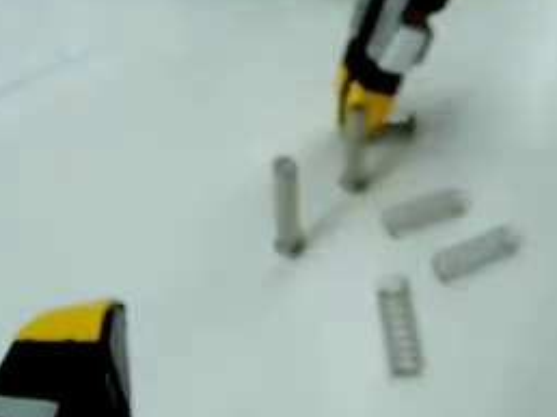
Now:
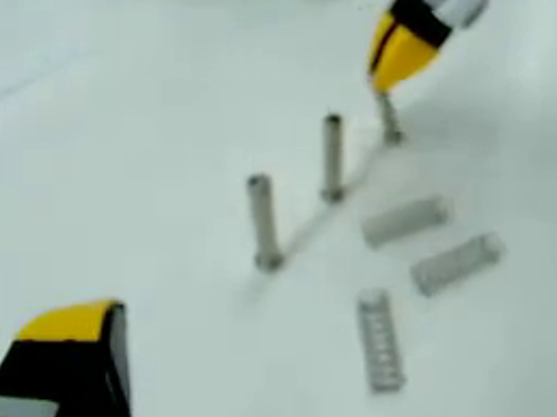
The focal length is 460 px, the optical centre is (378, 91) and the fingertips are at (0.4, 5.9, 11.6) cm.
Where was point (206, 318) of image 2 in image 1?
[223, 305]
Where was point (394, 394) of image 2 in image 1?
[413, 379]
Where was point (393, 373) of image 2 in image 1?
[413, 358]
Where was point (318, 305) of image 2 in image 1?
[337, 293]
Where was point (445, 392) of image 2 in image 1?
[463, 379]
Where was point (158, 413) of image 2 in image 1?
[165, 407]
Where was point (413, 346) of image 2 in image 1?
[433, 333]
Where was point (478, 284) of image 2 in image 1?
[497, 273]
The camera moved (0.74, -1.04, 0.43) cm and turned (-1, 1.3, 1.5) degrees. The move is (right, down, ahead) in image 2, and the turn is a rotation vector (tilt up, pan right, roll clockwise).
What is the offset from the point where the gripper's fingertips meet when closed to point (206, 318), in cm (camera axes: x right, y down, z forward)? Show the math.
Same point in image 1: (223, 305)
Lens distortion: too large to triangulate
Estimated depth ≈ 19.6 cm
Right of the camera ≈ -8.5 cm
Down from the camera ≈ 11.3 cm
Offset = (right, down, depth) - fingertips = (-8.5, 11.3, 19.6) - (0.4, 5.9, 11.6) = (-8.9, 5.4, 8.0) cm
Between the fingers? no
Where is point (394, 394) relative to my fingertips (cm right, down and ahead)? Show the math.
Same point in image 1: (413, 379)
Lens distortion: too large to triangulate
Estimated depth ≈ 17.0 cm
Right of the camera ≈ 0.7 cm
Down from the camera ≈ 13.3 cm
Offset = (right, down, depth) - fingertips = (0.7, 13.3, 17.0) - (0.4, 5.9, 11.6) = (0.3, 7.4, 5.4) cm
Between the fingers? no
